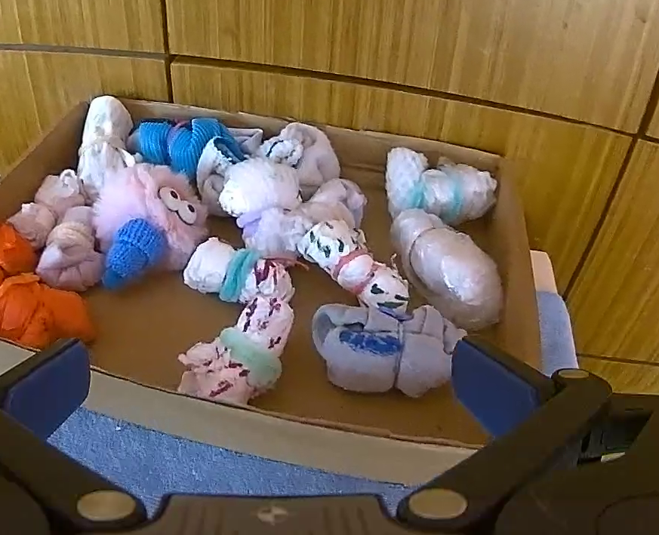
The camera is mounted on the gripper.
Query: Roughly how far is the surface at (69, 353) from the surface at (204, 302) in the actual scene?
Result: It comes to 17.2 cm.
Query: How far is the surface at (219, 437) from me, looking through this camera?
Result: About 21.5 cm from the camera.
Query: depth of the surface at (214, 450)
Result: 22.1 cm or so.
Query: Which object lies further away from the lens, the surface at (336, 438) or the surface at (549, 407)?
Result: The surface at (336, 438) is more distant.
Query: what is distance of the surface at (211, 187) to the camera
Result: I'd say 30.3 cm.
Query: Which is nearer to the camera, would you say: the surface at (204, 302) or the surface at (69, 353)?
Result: That would be the surface at (69, 353).
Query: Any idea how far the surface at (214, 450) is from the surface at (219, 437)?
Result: Around 1.1 cm.
